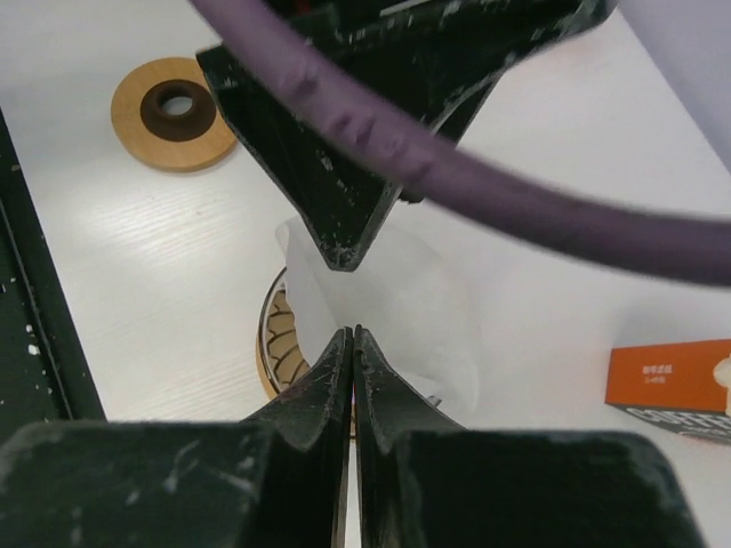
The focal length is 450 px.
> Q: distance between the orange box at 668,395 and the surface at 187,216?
43.1 centimeters.
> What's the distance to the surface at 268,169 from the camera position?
14.5 centimeters.
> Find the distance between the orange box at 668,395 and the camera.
34.8 centimeters.
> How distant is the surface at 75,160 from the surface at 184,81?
12.4 centimeters.
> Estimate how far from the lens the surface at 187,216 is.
40.6 centimeters.
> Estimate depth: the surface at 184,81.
42.8 centimeters.
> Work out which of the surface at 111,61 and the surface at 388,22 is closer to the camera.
The surface at 388,22.
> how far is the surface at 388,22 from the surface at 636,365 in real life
40.2 centimeters.
